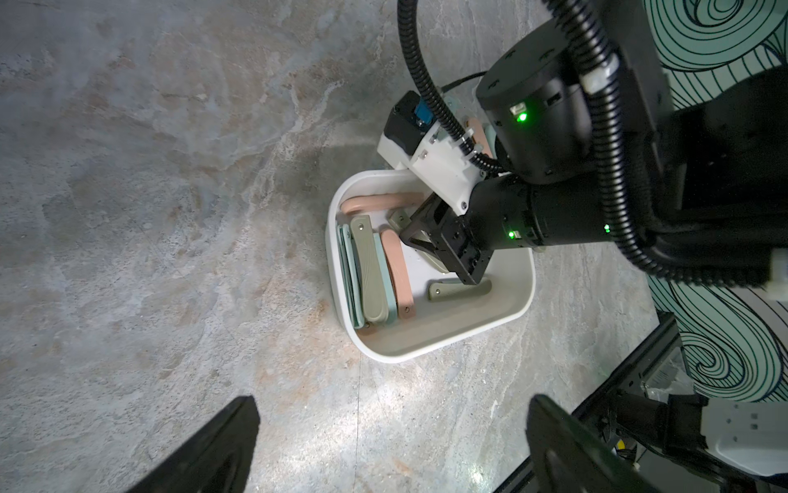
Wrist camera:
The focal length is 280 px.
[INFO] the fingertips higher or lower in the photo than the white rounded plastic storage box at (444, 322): lower
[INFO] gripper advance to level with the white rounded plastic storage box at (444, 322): 176 mm
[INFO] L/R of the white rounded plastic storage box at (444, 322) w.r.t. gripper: right
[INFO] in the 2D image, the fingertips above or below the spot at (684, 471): above
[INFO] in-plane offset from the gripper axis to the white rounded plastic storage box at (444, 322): right 62 mm and down 115 mm
